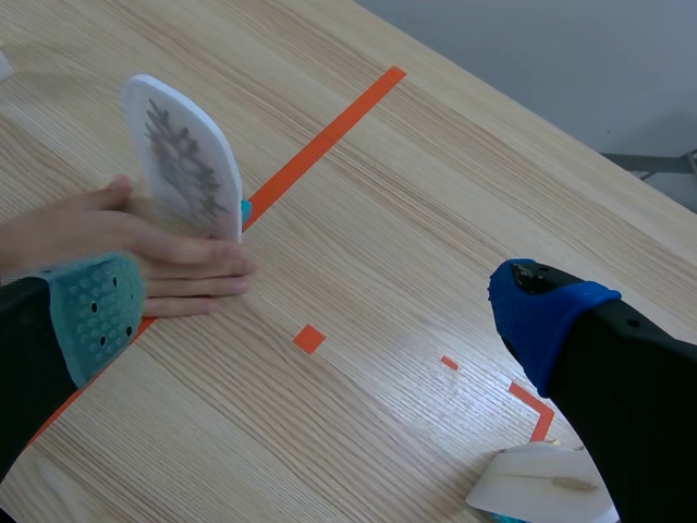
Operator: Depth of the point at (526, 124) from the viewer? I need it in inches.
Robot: ~20.1 inches
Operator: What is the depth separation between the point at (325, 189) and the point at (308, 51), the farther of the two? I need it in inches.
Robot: ~3.0 inches
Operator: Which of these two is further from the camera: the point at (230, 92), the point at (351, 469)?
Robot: the point at (230, 92)
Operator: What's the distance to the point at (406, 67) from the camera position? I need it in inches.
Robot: ~20.2 inches
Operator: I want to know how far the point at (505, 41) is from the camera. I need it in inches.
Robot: ~41.6 inches
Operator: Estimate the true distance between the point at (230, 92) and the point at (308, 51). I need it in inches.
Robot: ~4.4 inches
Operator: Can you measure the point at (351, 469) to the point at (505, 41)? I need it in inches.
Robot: ~42.9 inches
